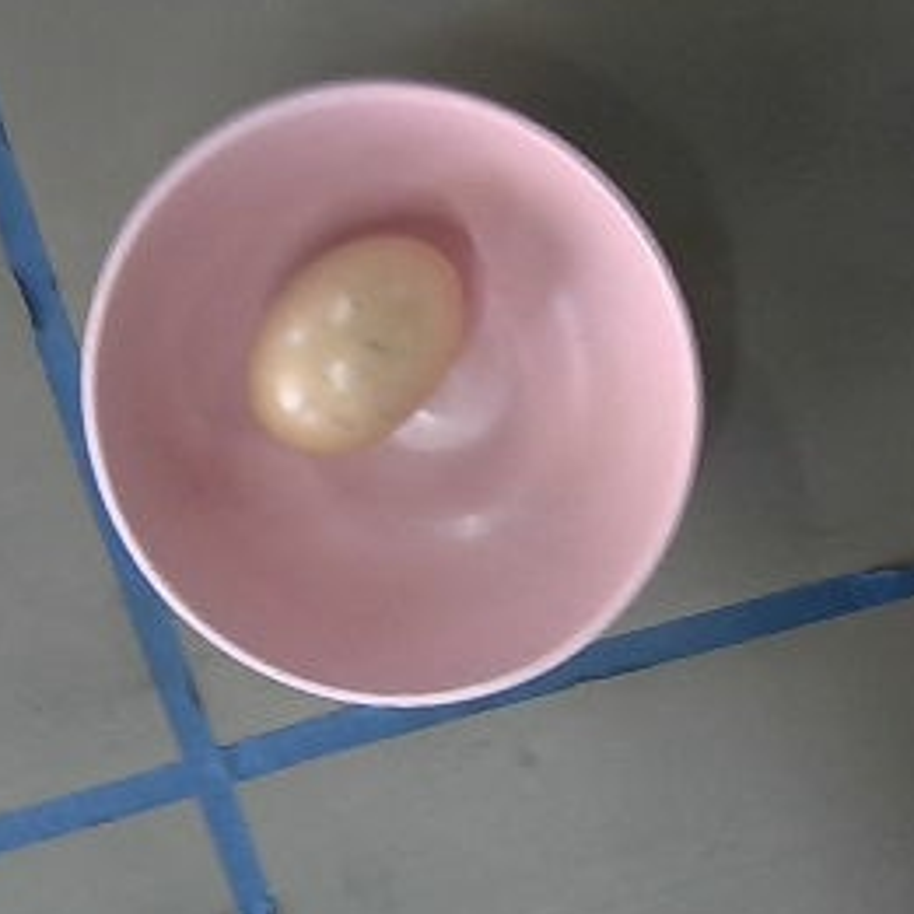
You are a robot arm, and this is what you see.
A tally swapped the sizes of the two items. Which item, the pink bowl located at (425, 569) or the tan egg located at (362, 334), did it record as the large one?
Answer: the tan egg
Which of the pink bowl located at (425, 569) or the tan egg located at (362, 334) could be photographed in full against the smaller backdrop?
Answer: the tan egg
